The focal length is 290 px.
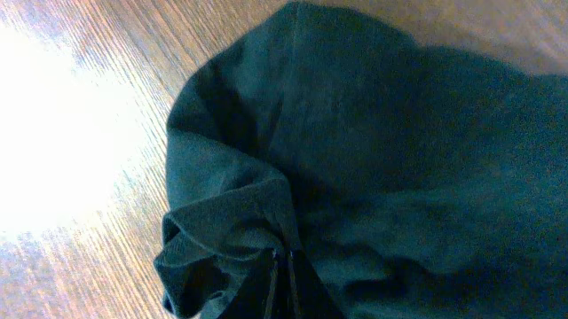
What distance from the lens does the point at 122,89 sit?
0.524 ft

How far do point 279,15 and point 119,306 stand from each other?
0.167 m

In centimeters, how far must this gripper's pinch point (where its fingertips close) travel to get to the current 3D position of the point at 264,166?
4.8

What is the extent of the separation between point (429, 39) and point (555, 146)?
7.4cm

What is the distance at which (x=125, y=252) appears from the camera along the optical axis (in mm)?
149

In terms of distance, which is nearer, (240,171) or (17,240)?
(240,171)

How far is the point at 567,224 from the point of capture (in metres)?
0.121

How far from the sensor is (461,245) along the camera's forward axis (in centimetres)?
12.4

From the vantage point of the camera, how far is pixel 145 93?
0.158m

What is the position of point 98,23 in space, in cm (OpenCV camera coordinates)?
(-10.6, -7.9, 16.6)

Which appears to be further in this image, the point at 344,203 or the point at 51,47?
the point at 51,47

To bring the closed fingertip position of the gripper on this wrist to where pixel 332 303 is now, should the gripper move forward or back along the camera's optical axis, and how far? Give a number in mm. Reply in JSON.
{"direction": "back", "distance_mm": 35}

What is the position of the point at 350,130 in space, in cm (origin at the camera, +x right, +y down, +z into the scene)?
(3.2, -1.3, 13.3)

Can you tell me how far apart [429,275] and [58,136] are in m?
0.204

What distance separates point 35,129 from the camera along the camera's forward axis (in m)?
0.162

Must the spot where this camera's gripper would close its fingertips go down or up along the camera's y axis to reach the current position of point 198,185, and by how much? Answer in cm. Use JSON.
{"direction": "up", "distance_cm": 2.2}

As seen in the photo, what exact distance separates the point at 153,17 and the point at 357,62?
0.118m

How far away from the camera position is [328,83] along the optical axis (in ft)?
0.442

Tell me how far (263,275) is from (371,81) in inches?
3.91

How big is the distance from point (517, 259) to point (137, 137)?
0.624 ft

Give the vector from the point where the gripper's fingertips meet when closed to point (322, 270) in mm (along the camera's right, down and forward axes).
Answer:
(19, 16, 36)

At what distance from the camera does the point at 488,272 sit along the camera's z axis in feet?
0.403

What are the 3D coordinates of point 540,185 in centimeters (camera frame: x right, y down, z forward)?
(11.2, 1.2, 12.3)

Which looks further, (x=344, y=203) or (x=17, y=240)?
(x=17, y=240)

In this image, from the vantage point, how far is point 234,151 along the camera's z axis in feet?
0.441
